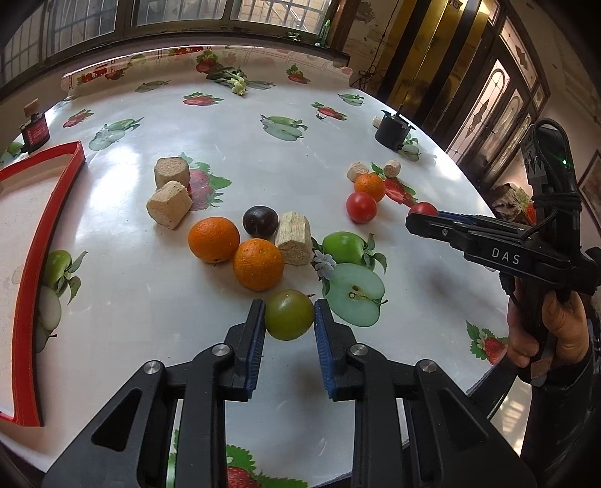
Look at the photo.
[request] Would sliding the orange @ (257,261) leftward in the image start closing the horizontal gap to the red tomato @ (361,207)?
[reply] No.
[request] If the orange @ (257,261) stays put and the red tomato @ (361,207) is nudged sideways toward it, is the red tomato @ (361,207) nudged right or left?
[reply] Left.
